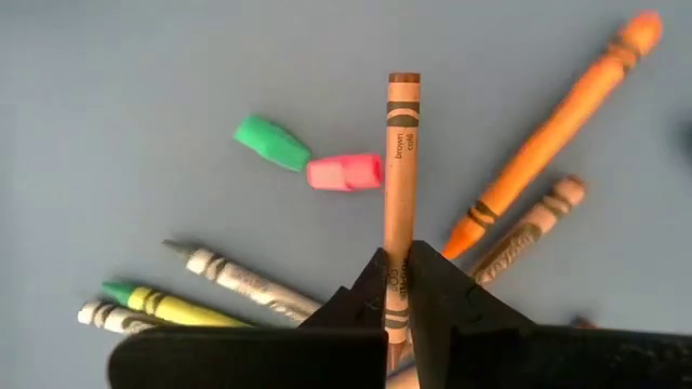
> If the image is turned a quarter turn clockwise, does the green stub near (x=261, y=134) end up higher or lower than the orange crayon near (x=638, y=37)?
Higher.
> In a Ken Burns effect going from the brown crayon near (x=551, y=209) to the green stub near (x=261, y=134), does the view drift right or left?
Left.
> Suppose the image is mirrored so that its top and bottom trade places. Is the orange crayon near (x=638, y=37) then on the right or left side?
Right.
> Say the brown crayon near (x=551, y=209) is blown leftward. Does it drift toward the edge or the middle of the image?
The middle.
